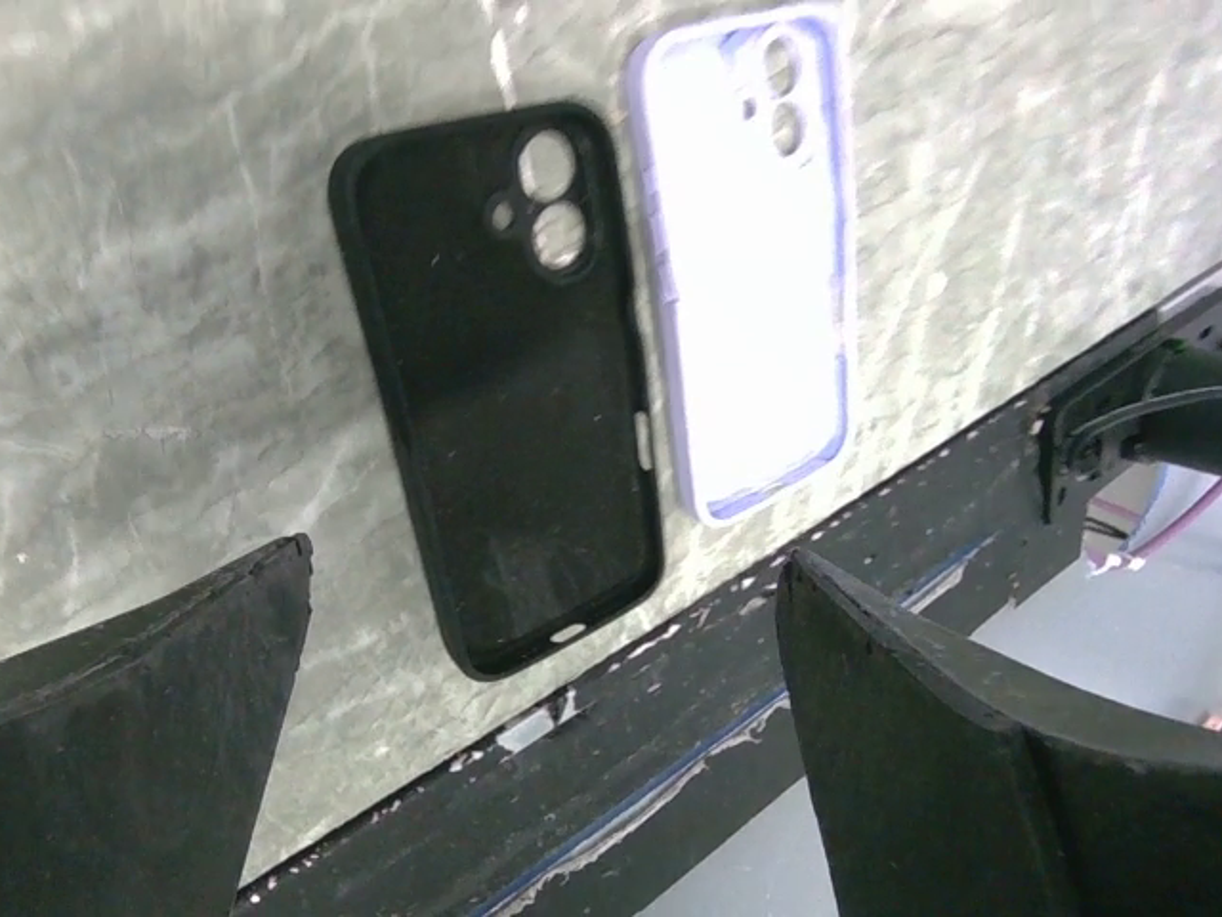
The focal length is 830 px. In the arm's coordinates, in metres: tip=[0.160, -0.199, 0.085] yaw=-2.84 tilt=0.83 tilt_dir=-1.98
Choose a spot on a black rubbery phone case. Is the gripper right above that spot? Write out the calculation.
Black rubbery phone case: pixel (503, 339)
Where the gripper would land: (375, 458)
Gap right in the image ≈ 0.035 m
Gap up in the image ≈ 0.028 m
Image right, in the arm's axes = (cos(yaw), sin(yaw)) = (cos(-2.84), sin(-2.84)) = (-0.955, -0.297)
Image up, in the arm's axes = (-sin(yaw), cos(yaw)) = (0.297, -0.955)
Move = gap right · image right + gap up · image up = 0.035 · (-0.955, -0.297) + 0.028 · (0.297, -0.955) = (-0.025, -0.037) m
Target = tip + move = (0.160, -0.199) + (-0.025, -0.037) = (0.135, -0.236) m
Distance to move = √((-0.025)² + (-0.037)²) = 0.045 m
Lined up (within 0.02 m)? 0.045 ≥ 0.02, so no
